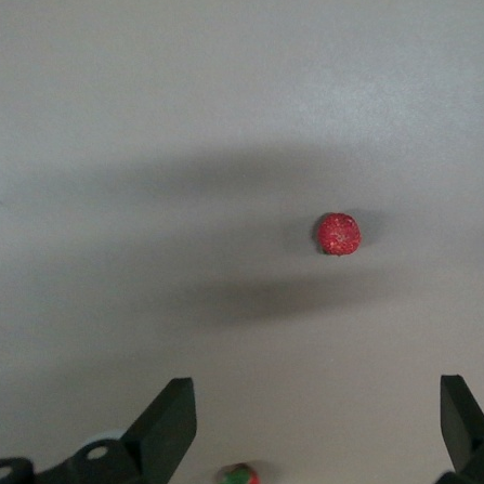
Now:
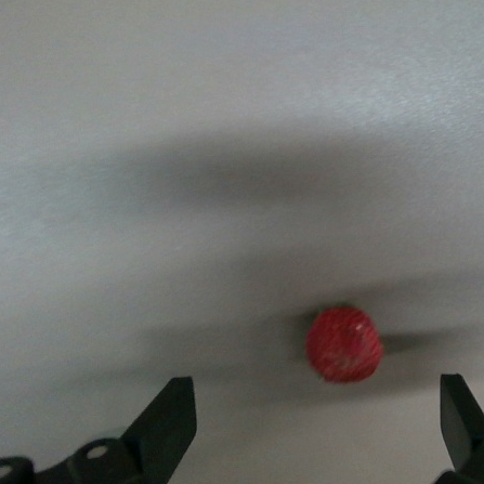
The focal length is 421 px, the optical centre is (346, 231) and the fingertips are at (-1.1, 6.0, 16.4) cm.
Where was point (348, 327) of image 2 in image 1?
[343, 220]
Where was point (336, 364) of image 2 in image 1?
[336, 240]
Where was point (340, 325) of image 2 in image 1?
[339, 219]
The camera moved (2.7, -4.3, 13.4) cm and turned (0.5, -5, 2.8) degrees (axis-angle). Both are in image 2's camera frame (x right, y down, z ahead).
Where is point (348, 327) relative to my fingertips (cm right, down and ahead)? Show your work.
Match in image 1: (343, 220)
Lens distortion: small
Corrected for the turn = (343, 220) rotated by (-0.5, 5, -2.8) degrees = (379, 223)
Parallax in y = 223 - 327 = -104 px
Pixels from centre = 223 - 231 = -8 px
Depth = (focal length * move down - pixels from centre * move ahead) / parallax = (421 * (-4.3) - (-8) * 13.4) / (-104) = (-1810.3 - (-107.2)) / (-104) = -1703.1 / (-104) = 16.4 cm
Right of the camera = (x - centre x) * depth / focal length = (348 - 346) * 16.4 / 421 = 0.1 cm
Down from the camera = (y - centre y) * depth / focal length = (327 - 231) * 16.4 / 421 = 3.7 cm
From the fingertips = (right, down, depth) - fingertips = (0.1, 3.7, 16.4) - (-1.1, 6.0, 16.4) = (1.2, -2.3, 0.0) cm
Between the fingers? no
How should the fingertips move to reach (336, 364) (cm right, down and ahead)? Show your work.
Match in image 1: (336, 240)
Lens distortion: small
Corrected for the turn = (336, 240) rotated by (-0.5, 5, -2.8) degrees = (373, 243)
Parallax in y = 243 - 364 = -121 px
Pixels from centre = 243 - 231 = 12 px
Depth = (focal length * move down - pixels from centre * move ahead) / parallax = (421 * (-4.3) - 12 * 13.4) / (-121) = (-1810.3 - 160.8) / (-121) = -1971.1 / (-121) = 16.3 cm
Right of the camera = (x - centre x) * depth / focal length = (336 - 346) * 16.3 / 421 = -0.4 cm
Down from the camera = (y - centre y) * depth / focal length = (364 - 231) * 16.3 / 421 = 5.1 cm
From the fingertips = (right, down, depth) - fingertips = (-0.4, 5.1, 16.3) - (-1.1, 6.0, 16.4) = (0.7, -0.9, -0.1) cm
Between the fingers? yes
